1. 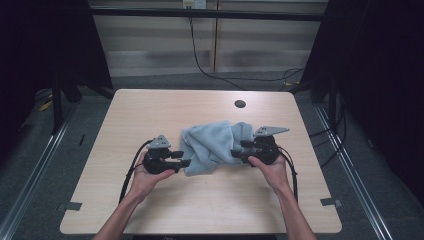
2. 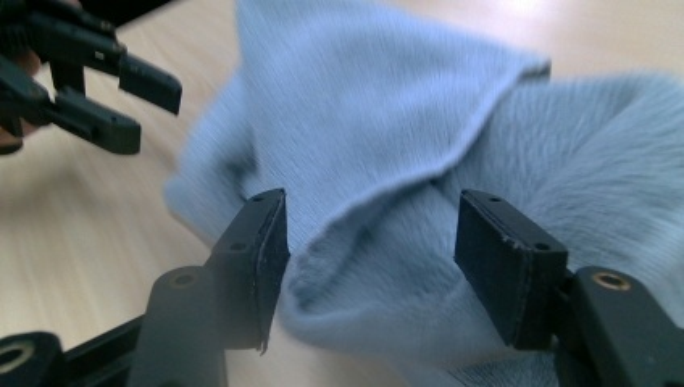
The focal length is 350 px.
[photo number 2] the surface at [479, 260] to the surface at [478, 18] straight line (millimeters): 313
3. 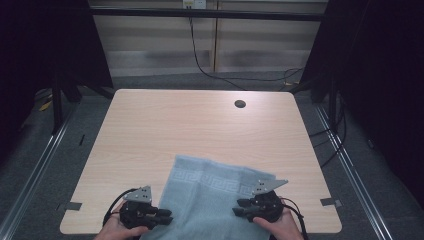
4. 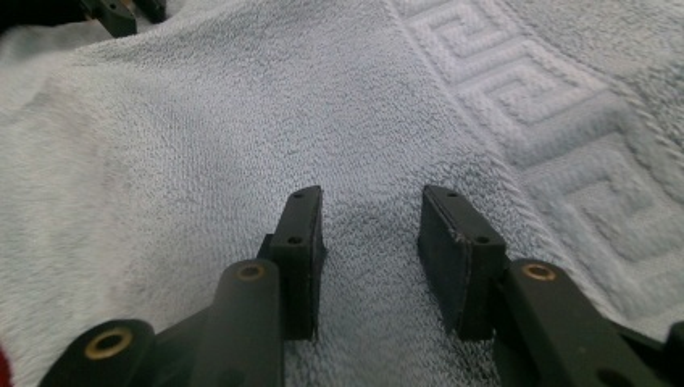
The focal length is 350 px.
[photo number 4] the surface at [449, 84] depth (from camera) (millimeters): 146
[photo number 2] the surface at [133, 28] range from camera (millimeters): 453
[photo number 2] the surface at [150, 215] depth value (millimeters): 242
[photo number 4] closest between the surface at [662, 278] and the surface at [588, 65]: surface at [662, 278]
